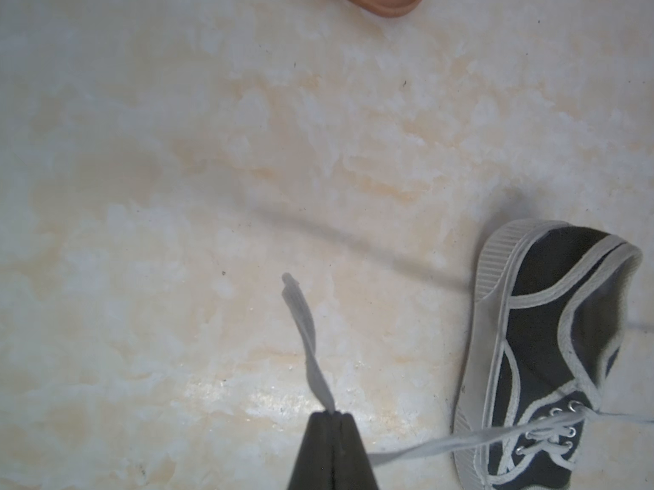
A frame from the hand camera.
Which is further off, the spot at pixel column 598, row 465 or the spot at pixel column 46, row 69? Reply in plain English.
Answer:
The spot at pixel column 598, row 465 is the farther one.
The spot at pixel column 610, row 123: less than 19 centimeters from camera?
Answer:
No.
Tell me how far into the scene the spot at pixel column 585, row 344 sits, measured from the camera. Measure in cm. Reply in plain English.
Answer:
That's 18.1 centimeters.
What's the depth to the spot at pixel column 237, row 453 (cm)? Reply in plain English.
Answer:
I'd say 20.8 centimeters.
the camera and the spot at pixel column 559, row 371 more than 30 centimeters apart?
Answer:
No.
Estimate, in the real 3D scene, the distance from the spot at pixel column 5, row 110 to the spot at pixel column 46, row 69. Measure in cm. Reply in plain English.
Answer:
About 3.4 centimeters.
